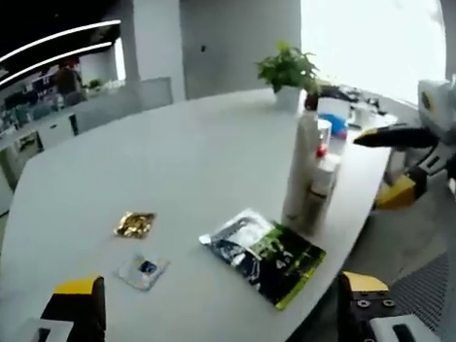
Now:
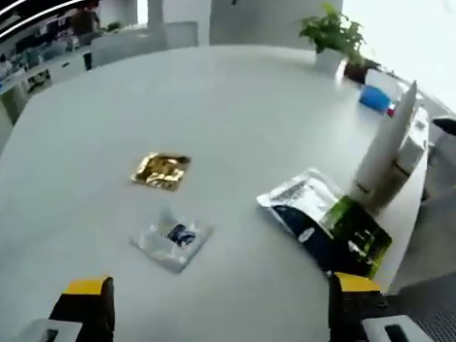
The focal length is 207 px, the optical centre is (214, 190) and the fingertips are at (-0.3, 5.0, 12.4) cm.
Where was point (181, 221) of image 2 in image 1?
[147, 259]
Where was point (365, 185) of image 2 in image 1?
[290, 213]
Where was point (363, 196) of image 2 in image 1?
[291, 222]
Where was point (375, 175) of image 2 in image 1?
[296, 203]
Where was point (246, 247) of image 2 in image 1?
[192, 273]
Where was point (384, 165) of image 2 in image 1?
[300, 193]
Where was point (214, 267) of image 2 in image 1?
[170, 290]
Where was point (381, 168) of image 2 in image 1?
[299, 196]
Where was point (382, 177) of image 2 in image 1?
[302, 203]
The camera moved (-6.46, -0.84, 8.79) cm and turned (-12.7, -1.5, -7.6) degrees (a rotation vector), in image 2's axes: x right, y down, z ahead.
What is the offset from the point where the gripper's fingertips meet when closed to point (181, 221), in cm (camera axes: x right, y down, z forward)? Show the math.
Same point in image 1: (147, 259)
Lens distortion: too large to triangulate
Depth ≈ 20.9 cm
Right of the camera ≈ -3.4 cm
Down from the camera ≈ 3.3 cm
Offset = (right, down, depth) - fingertips = (-3.4, 3.3, 20.9) - (-0.3, 5.0, 12.4) = (-3.1, -1.7, 8.5) cm
Between the fingers? no
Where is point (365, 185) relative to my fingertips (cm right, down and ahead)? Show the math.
Same point in image 1: (290, 213)
Lens distortion: too large to triangulate
Depth ≈ 20.0 cm
Right of the camera ≈ 18.1 cm
Down from the camera ≈ -0.6 cm
Offset = (right, down, depth) - fingertips = (18.1, -0.6, 20.0) - (-0.3, 5.0, 12.4) = (18.4, -5.6, 7.6) cm
Between the fingers? no
